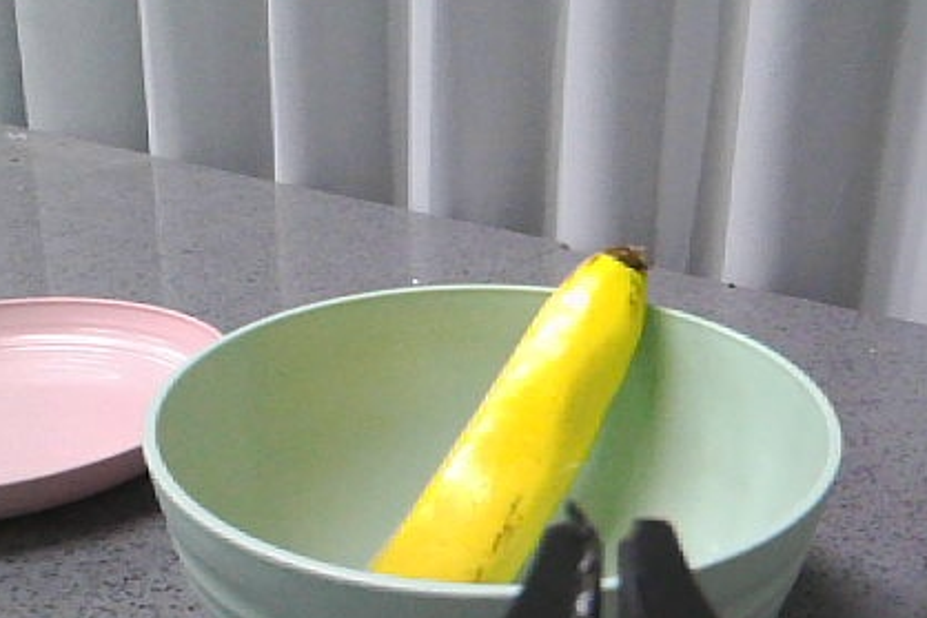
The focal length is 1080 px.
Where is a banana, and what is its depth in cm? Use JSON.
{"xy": [473, 526], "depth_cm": 32.9}
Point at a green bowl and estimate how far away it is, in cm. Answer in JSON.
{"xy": [296, 441], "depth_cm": 37.1}
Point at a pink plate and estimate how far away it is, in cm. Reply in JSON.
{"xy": [14, 397], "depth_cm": 50.6}
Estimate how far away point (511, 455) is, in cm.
34.5
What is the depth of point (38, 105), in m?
1.044
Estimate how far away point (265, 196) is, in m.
0.883
